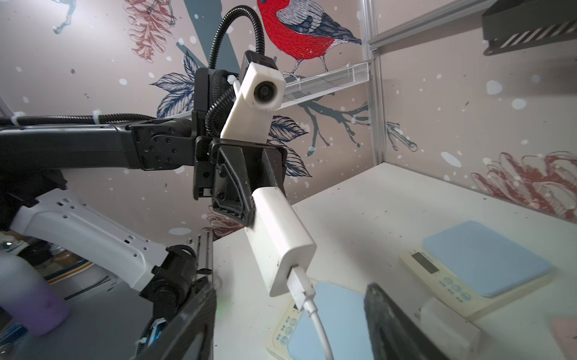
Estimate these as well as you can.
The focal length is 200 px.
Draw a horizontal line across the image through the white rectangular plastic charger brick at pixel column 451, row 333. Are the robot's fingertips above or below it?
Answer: above
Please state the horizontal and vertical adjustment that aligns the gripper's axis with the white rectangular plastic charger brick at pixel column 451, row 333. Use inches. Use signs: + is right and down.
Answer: [8.0, 7.5]
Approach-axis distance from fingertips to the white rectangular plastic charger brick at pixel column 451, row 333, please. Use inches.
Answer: 3.4
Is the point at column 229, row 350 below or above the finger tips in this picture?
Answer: below
